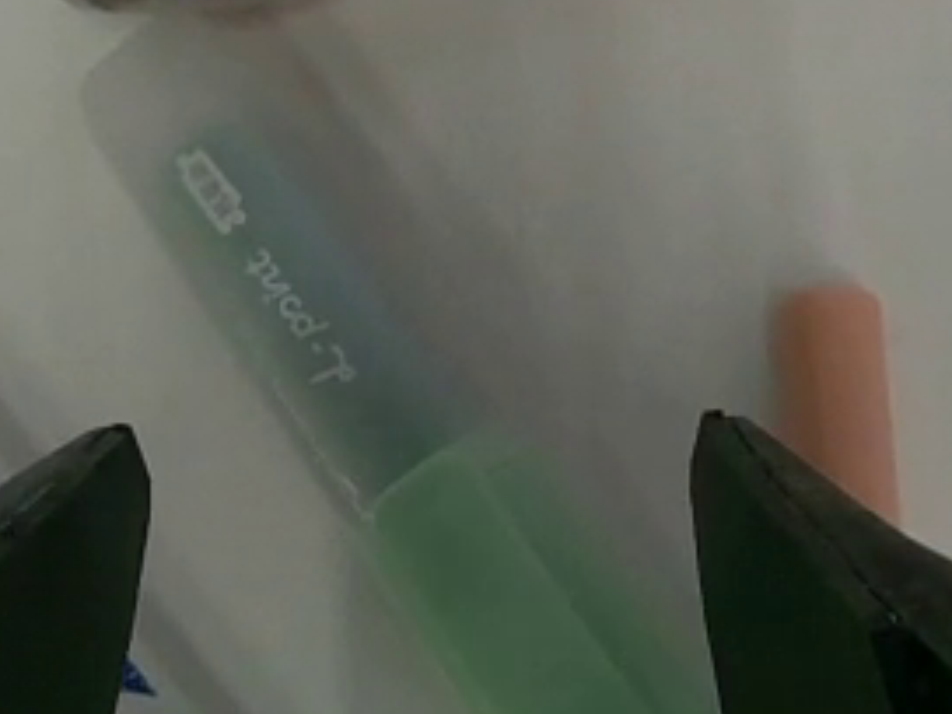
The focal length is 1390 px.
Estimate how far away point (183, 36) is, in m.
0.198
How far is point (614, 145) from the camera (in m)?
0.179
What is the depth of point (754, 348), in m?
0.168
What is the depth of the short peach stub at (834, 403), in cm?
15.7
